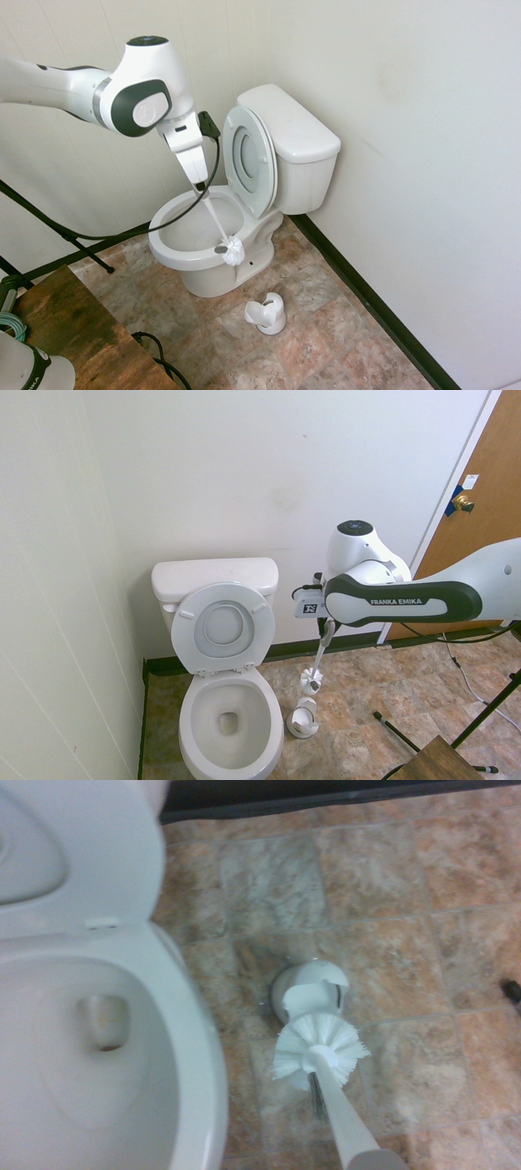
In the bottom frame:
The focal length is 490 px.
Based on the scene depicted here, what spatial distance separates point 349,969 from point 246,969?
0.198 meters

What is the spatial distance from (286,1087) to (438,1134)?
292mm

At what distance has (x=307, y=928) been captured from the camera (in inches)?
37.43

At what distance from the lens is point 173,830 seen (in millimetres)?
964

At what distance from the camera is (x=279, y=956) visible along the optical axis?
37.11 inches

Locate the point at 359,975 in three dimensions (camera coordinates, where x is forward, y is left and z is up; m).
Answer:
(0.942, -0.186, -0.011)

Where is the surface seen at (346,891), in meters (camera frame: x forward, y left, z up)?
(0.960, -0.164, 0.152)

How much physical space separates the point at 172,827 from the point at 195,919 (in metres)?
0.186

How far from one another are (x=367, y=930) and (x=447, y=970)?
0.555 feet

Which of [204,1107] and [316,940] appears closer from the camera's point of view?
[204,1107]

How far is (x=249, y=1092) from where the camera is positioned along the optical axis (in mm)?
915

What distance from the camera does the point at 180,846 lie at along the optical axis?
3.152ft

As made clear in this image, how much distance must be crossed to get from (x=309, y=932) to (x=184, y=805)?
13.79 inches

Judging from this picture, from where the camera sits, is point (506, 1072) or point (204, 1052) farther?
point (506, 1072)

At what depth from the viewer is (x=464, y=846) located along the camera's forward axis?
3.198ft

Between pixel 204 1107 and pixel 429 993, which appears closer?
pixel 204 1107

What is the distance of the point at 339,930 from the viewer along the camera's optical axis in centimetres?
95.3

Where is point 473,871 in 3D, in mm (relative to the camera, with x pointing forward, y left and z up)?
(969, -413, 190)

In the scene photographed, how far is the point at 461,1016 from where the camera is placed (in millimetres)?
939

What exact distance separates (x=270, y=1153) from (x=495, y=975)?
0.538 meters

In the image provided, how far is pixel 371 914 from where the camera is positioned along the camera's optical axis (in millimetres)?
956
